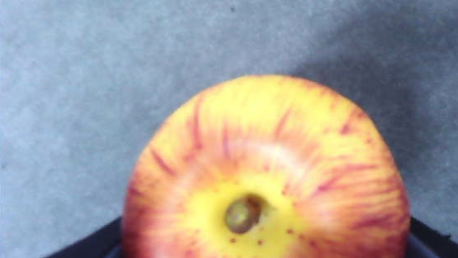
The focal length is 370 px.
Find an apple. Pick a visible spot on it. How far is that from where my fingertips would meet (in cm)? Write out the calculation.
Where the fingertips would meet: pixel (269, 203), depth ≈ 13.4 cm
Apple: pixel (267, 193), depth ≈ 8.3 cm
Forward = object depth − fingertip depth = 8.3 − 13.4 = -5.1 cm
Right of the fingertips ≈ 0.0 cm
Down from the fingertips ≈ -1.2 cm
Total distance = √(forward² + right² + down²) = √((-5.1)² + 0.0² + (-1.2)²) = 5.2 cm
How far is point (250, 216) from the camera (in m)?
0.082
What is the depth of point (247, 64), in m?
0.138
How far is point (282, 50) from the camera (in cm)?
13.8
